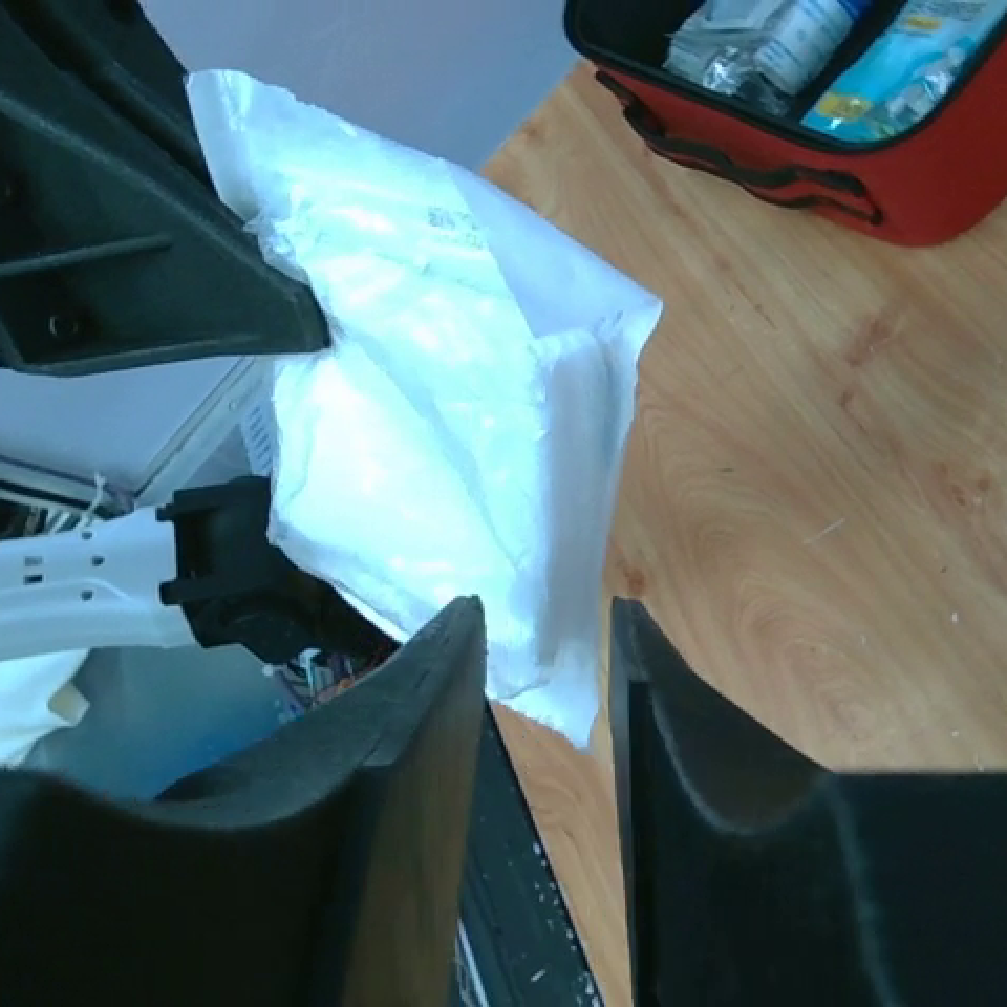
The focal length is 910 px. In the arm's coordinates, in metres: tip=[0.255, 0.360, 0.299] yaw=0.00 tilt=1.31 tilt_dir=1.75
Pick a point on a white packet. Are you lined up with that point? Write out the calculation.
White packet: pixel (456, 418)
Where the gripper would land if lowered straight down: (559, 622)
Error right in the picture ≈ -0.011 m
Error up in the picture ≈ 0.035 m
Picture right, in the arm's axes = (cos(yaw), sin(yaw)) = (cos(0.00), sin(0.00)) = (1.000, 0.000)
Picture up, in the arm's axes = (-sin(yaw), cos(yaw)) = (0.000, 1.000)
Move = error right × picture right + error up × picture up = -0.011 × (1.000, 0.000) + 0.035 × (0.000, 1.000) = (-0.011, 0.035) m
New position = tip + move = (0.255, 0.360) + (-0.011, 0.035) = (0.244, 0.395) m
Distance to move = √((-0.011)² + 0.035²) = 0.037 m
Lined up (within 0.02 m)? 0.037 ≥ 0.02, so no
